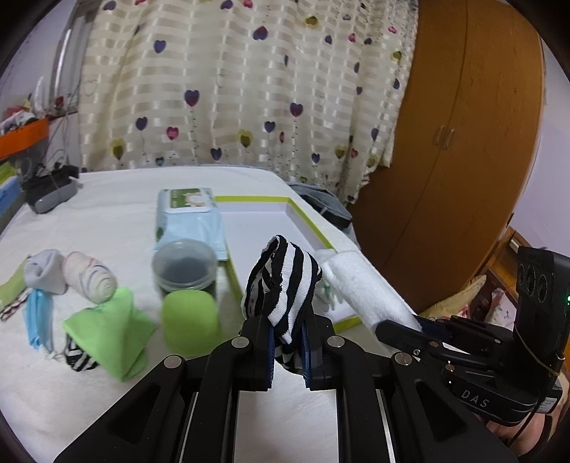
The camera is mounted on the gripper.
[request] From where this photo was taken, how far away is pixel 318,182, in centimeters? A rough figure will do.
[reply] 103
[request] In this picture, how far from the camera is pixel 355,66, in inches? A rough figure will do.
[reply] 27
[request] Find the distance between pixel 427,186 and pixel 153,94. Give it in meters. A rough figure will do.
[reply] 1.11
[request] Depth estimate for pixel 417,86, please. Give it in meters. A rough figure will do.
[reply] 0.69
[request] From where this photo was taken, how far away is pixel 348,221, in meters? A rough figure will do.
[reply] 0.78
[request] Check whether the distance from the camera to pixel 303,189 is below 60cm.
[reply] No.
